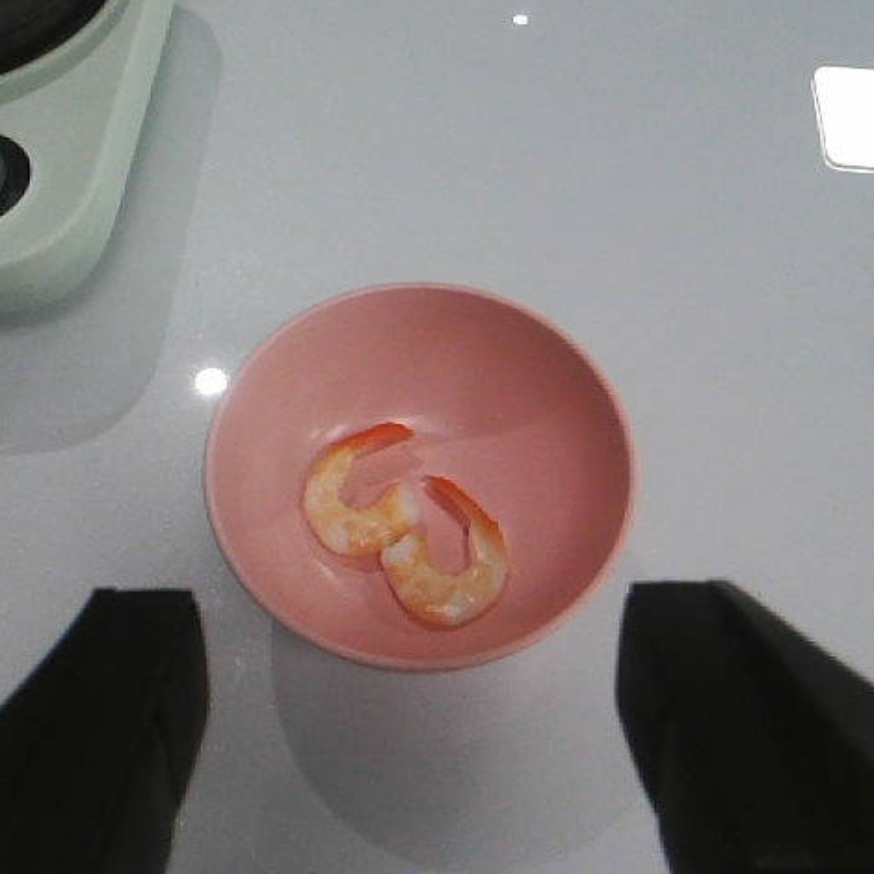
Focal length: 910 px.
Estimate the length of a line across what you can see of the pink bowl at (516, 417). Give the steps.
Real size ≈ 13.3 cm
Opposite edges: (207, 476), (633, 476)
Size in the image = 633 − 207 = 426 px
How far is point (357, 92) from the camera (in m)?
0.456
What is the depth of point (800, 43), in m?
0.472
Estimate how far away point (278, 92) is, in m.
0.456
